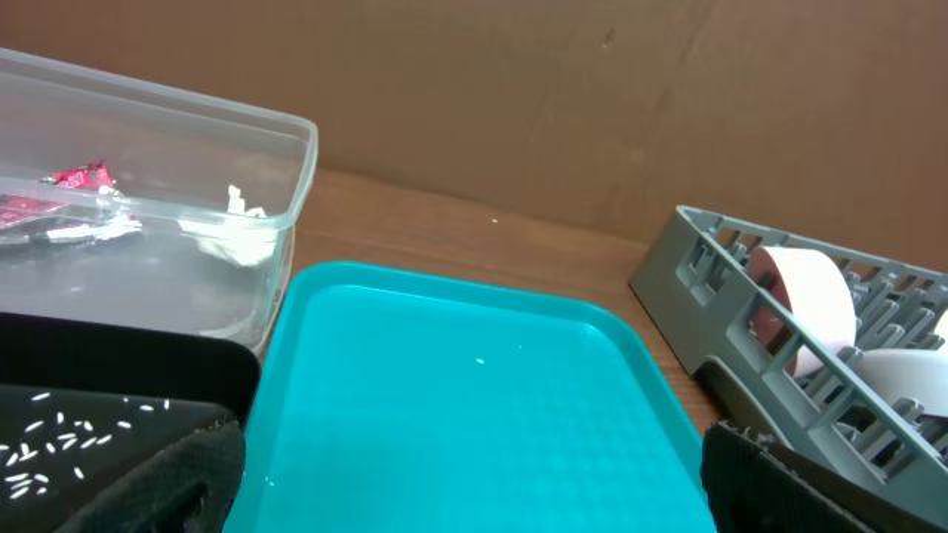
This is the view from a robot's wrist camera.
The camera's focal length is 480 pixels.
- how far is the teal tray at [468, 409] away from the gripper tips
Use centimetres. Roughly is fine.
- The teal tray at [468, 409] is 24 centimetres away.
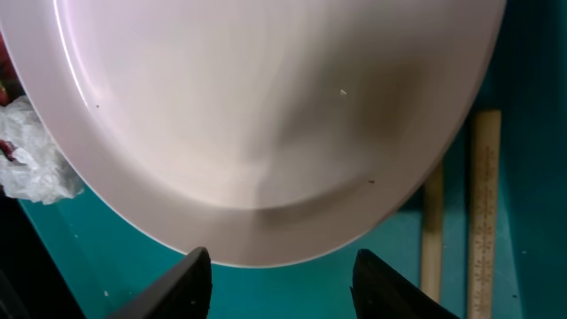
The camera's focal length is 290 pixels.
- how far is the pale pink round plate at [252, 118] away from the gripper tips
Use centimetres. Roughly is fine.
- The pale pink round plate at [252, 118] is 6 centimetres away.
